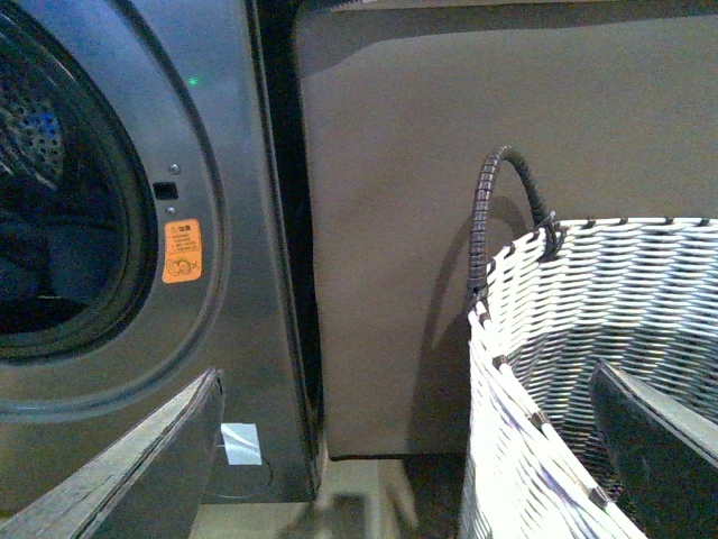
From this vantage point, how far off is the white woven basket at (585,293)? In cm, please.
Roughly 43.2cm.
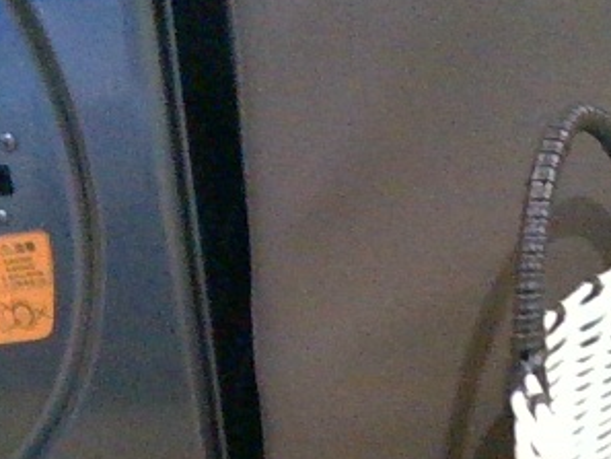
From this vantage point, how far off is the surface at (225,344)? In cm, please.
Roughly 47.6cm.
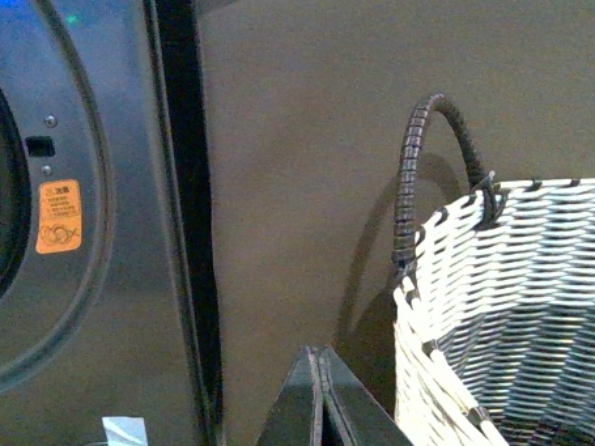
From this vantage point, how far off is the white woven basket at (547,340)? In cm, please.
Roughly 49.2cm.
